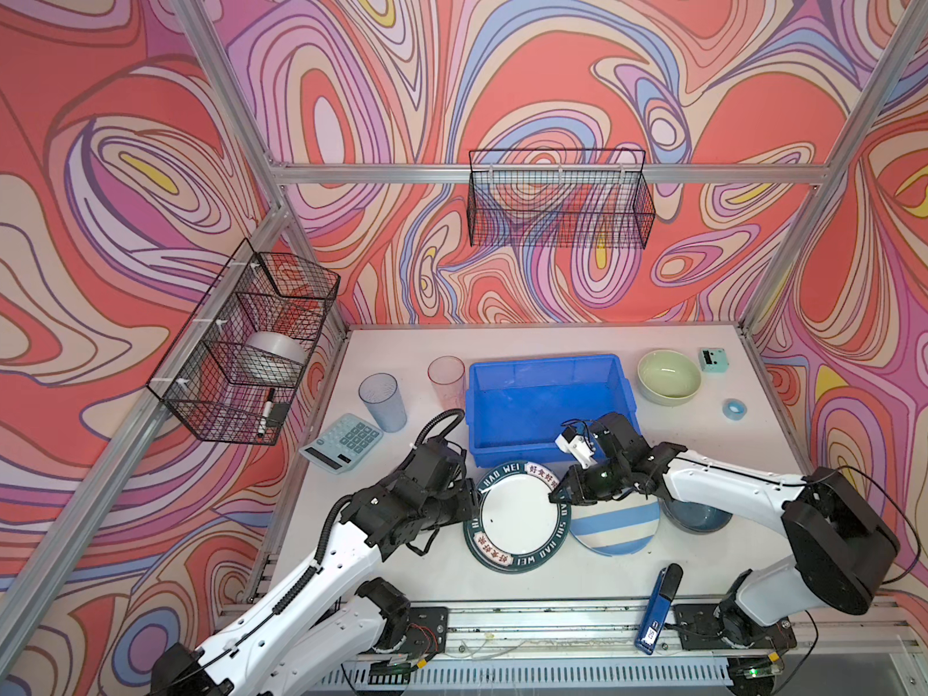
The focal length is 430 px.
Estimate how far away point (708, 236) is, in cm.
108.6
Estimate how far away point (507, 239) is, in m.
1.084
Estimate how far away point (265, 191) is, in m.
0.921
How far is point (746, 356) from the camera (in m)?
1.185
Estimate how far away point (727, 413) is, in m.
1.045
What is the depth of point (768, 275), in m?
1.152
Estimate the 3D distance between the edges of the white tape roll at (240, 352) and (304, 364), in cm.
9.8
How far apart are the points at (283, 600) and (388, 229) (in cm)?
84.1
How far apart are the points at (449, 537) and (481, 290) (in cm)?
65.2
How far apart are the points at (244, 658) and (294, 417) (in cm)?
70.2
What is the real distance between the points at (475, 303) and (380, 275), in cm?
26.7
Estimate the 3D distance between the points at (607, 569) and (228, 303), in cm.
84.4
